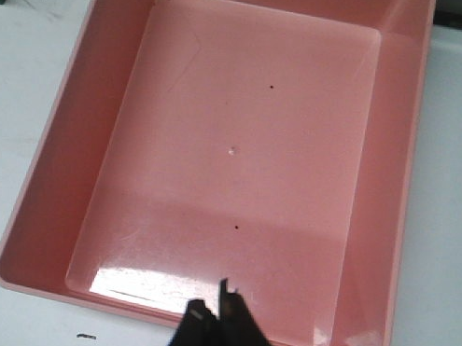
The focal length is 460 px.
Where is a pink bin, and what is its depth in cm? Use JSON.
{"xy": [228, 138], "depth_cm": 41.1}
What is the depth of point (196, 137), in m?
0.411
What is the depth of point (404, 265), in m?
0.381
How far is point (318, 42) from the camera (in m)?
0.436
